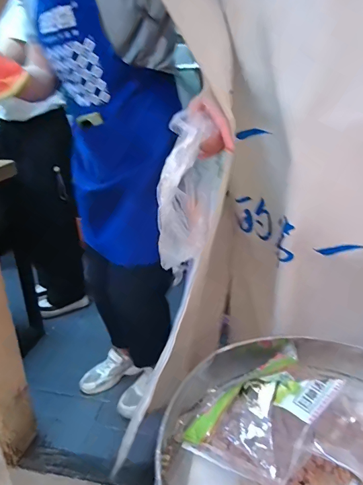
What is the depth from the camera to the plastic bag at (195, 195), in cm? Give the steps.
Opposite edges: (207, 118), (176, 281)
Actual size across the line of sight ≈ 28.3 cm
Size in pixels = √((207 − 176)² + (281 − 118)²) = 166 px
Focal length ≈ 370 px
Distance from the camera = focal length × actual size / size in pixels = 370 × 28.3 / 166 = 63.1 cm
